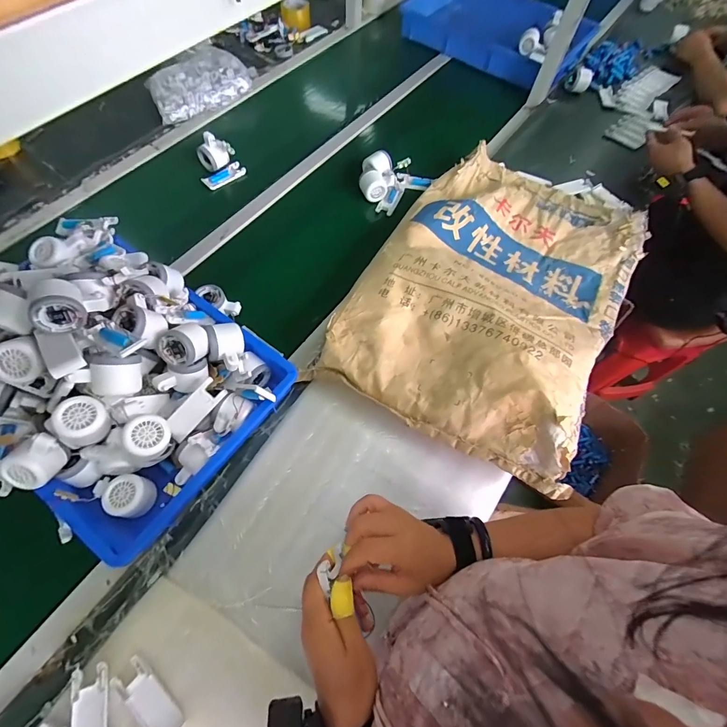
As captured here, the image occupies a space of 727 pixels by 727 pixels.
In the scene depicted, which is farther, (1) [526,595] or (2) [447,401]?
(2) [447,401]

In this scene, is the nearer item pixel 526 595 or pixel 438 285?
pixel 526 595

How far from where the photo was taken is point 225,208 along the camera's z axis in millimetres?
936

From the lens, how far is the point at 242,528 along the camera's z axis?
0.552 metres

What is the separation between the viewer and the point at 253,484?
575 millimetres

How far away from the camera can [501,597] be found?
0.908 feet

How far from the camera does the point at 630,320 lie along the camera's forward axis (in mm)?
1103

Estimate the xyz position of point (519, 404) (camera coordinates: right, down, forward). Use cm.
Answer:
(23.9, 6.3, 54.7)

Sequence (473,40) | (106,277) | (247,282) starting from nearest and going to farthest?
(106,277) < (247,282) < (473,40)

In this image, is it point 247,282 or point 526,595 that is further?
point 247,282

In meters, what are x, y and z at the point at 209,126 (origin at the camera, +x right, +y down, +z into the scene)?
(-0.424, -0.653, 0.984)

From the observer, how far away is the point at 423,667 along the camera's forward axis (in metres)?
0.281

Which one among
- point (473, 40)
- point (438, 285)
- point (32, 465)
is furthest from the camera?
point (473, 40)

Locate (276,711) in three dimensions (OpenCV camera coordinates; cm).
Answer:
(-7.1, 28.4, 29.1)

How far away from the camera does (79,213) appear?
2.706 feet

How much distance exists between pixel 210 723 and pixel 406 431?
1.496 feet

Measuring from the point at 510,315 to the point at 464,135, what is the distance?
620 millimetres

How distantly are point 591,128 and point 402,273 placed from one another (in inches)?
34.95

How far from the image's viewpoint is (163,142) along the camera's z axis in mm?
924

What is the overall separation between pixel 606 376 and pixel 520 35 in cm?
115.6

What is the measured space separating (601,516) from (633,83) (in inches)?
53.98

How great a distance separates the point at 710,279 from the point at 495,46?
0.934 metres

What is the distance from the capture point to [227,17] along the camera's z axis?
25.5 cm
